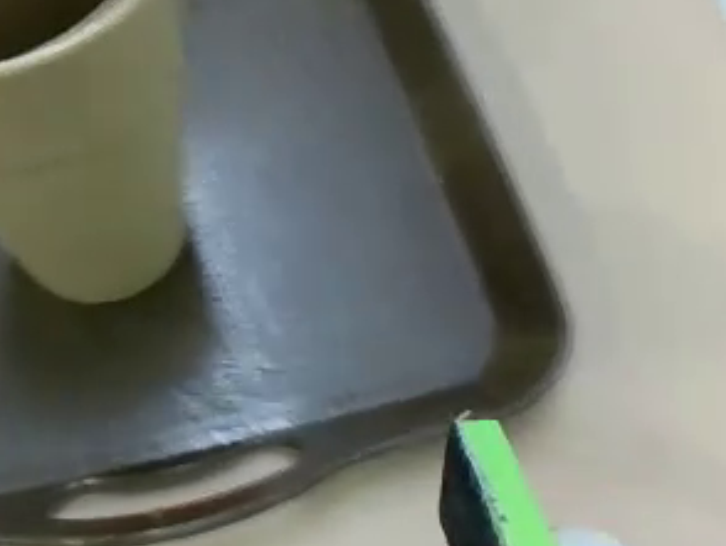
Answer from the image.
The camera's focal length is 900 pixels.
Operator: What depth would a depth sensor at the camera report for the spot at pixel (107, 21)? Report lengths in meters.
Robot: Roughly 0.170 m from the viewpoint.
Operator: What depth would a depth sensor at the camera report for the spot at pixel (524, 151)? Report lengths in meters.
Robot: Roughly 0.363 m from the viewpoint.
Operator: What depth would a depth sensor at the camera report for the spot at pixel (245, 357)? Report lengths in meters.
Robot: Roughly 0.313 m from the viewpoint.
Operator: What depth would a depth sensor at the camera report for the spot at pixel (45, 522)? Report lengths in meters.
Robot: Roughly 0.261 m from the viewpoint.
